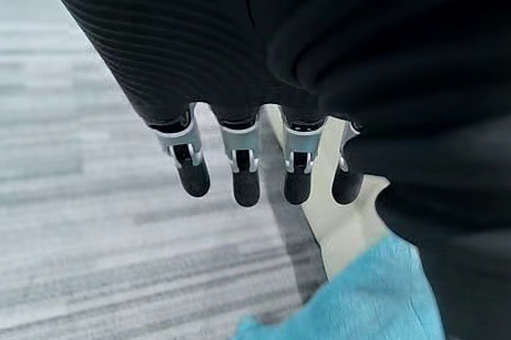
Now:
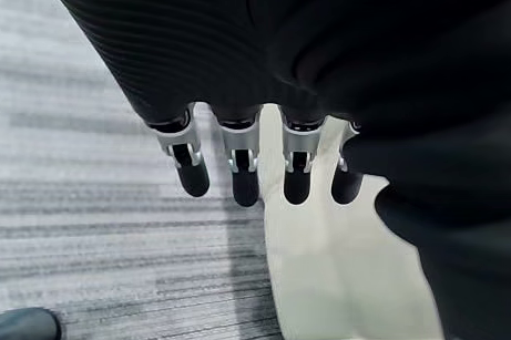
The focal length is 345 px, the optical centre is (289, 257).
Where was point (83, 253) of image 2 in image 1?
[197, 305]
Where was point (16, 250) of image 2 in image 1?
[154, 311]
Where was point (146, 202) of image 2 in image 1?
[233, 258]
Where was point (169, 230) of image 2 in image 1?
[253, 277]
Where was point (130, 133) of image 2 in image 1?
[212, 209]
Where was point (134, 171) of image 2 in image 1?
[220, 237]
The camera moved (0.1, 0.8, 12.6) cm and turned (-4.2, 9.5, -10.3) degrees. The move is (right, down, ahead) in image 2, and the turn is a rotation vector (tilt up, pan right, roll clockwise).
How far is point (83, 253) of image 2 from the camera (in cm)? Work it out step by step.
Same point in image 1: (197, 305)
Lens distortion: small
With the camera's turn undone = (197, 305) rotated by (4.2, -9.5, 10.3) degrees = (128, 258)
Disparity in x = 128 - 83 = 45 px
Pixels from centre = 128 - 289 = -161 px
Depth = (focal length * move right - pixels from centre * move ahead) / disparity = (345 * 0.1 - (-161) * 12.6) / 45 = (34.5 - (-2028.6)) / 45 = 2063.1 / 45 = 45.8 cm
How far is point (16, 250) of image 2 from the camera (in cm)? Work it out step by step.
Same point in image 1: (154, 311)
Lens distortion: small
With the camera's turn undone = (154, 311) rotated by (4.2, -9.5, 10.3) degrees = (78, 257)
Disparity in x = 78 - 16 = 62 px
Pixels from centre = 78 - 289 = -211 px
Depth = (focal length * move right - pixels from centre * move ahead) / disparity = (345 * 0.1 - (-211) * 12.6) / 62 = (34.5 - (-2658.6)) / 62 = 2693.1 / 62 = 43.4 cm
